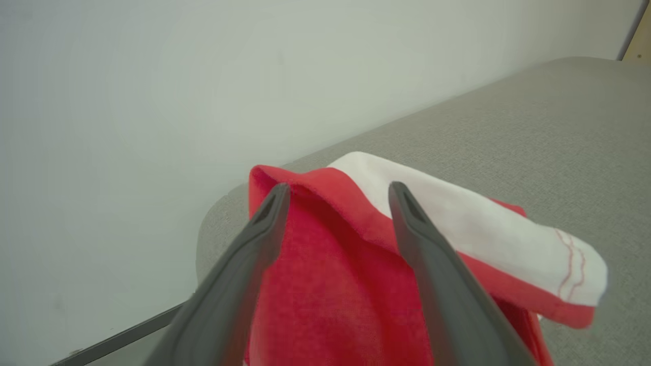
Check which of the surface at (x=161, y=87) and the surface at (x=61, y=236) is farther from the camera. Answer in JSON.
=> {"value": "surface at (x=61, y=236)"}
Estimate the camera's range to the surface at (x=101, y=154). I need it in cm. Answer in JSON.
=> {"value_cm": 33.3}
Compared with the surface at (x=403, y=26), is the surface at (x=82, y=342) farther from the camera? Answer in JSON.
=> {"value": true}
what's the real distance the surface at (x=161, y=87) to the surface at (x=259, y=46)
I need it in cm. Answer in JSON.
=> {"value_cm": 13.8}
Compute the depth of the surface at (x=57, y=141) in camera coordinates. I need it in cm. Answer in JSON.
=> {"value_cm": 29.9}
